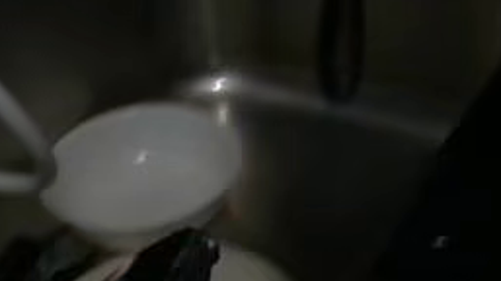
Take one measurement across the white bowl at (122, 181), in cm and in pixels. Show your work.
Real span ≈ 14.6 cm
Opposite edges: (50, 211), (235, 136)
Span in the image = √((235 - 50)² + (211 - 136)²) = 200 px
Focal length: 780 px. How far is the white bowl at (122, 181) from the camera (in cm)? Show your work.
Depth = focal length · real span / span in the image = 780 · 14.6 / 200 = 56.9 cm
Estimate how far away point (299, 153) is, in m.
0.638
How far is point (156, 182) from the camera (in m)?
0.565
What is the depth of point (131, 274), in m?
0.093
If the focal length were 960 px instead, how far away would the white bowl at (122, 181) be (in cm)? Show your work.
Depth = focal length · real span / span in the image = 960 · 14.6 / 200 = 70.1 cm
